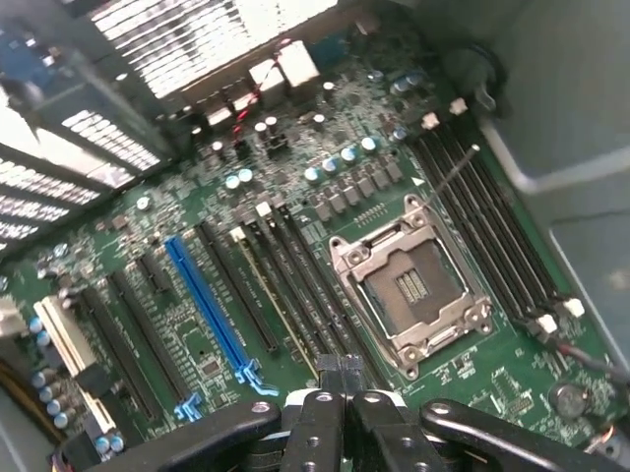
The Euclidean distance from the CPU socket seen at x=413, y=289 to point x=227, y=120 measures 158 millimetres.
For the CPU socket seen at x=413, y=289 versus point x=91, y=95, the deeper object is the CPU socket seen at x=413, y=289.
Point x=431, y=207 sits 250 millimetres from the camera.
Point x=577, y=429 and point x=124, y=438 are 284 millimetres apart.
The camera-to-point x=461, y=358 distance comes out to 248 millimetres.
